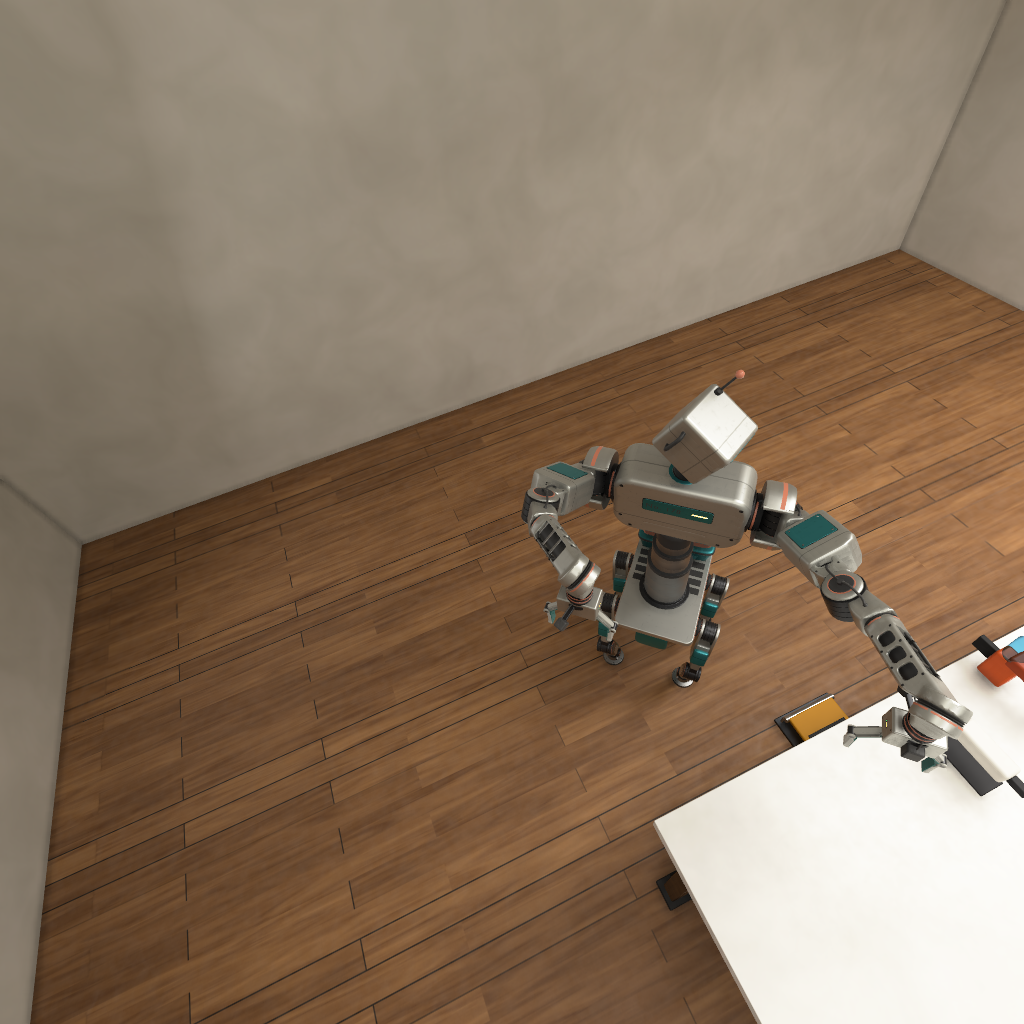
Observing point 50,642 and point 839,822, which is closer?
point 839,822

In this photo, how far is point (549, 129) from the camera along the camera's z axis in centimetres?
288.5

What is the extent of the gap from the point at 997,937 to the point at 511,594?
2079 millimetres

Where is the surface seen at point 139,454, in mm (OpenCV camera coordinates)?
(-2156, -333, 3244)

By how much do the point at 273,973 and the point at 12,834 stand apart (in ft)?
4.044

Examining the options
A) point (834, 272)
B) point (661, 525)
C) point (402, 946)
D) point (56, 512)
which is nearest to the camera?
point (661, 525)

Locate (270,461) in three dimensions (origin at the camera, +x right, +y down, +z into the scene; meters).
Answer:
(-1.563, -0.327, 3.629)

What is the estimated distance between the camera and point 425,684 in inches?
106.03

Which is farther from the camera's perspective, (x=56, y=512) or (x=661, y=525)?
(x=56, y=512)

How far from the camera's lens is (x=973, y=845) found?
1.383 metres

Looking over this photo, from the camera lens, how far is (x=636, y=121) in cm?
303.0

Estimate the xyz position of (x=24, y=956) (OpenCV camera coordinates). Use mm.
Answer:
(-1849, 1686, 2126)

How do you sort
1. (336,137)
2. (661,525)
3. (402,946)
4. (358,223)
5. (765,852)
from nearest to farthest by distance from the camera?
(765,852), (661,525), (402,946), (336,137), (358,223)

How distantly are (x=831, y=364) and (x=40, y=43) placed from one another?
430.2 cm

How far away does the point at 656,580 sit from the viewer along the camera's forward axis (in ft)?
6.876

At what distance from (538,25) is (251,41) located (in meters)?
1.252

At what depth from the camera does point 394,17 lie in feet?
7.679

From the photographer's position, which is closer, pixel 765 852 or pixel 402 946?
pixel 765 852

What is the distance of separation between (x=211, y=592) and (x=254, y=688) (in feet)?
2.349

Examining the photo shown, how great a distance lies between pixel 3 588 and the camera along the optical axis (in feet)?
8.999

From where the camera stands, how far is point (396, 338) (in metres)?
3.370

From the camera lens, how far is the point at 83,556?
3451 mm

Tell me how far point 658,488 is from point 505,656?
1.406m
